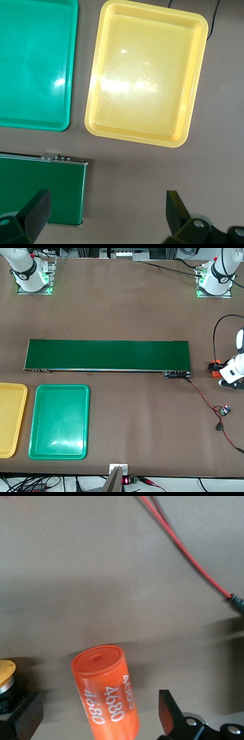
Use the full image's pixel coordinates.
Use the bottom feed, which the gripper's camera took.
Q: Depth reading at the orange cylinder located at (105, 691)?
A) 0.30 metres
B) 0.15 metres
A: B) 0.15 metres
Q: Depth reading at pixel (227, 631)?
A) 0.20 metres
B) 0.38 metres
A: A) 0.20 metres
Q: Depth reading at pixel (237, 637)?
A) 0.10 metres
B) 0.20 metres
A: B) 0.20 metres
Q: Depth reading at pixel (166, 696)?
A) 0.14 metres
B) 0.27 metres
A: A) 0.14 metres
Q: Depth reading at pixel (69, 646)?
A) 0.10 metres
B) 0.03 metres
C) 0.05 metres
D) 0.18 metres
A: D) 0.18 metres
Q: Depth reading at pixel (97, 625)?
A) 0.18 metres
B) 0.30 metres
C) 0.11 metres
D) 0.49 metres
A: A) 0.18 metres
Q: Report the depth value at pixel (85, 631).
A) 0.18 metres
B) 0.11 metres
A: A) 0.18 metres
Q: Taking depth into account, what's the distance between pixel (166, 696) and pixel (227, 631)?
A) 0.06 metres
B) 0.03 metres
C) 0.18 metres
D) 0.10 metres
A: D) 0.10 metres
